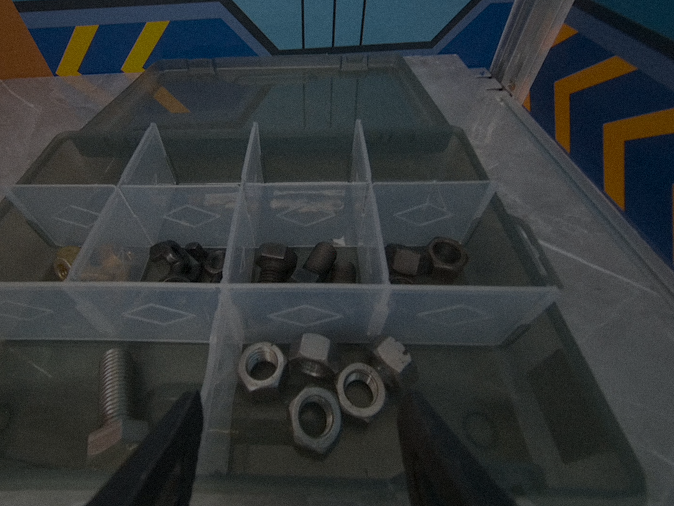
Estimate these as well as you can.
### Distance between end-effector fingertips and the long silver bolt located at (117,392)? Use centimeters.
10.8 centimeters

